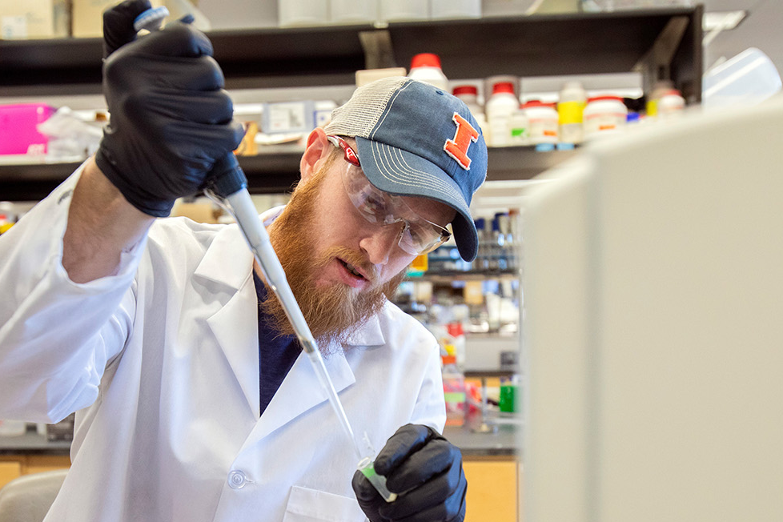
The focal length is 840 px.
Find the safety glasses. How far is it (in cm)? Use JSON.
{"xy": [387, 207], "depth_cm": 82.8}
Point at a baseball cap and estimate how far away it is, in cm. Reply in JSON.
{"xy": [418, 147], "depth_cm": 81.8}
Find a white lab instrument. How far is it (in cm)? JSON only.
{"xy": [275, 277], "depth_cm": 62.5}
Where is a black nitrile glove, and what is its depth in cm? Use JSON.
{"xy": [415, 495], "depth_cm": 68.5}
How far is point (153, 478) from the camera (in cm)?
87.5
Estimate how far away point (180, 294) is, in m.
0.899
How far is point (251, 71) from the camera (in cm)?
195.1
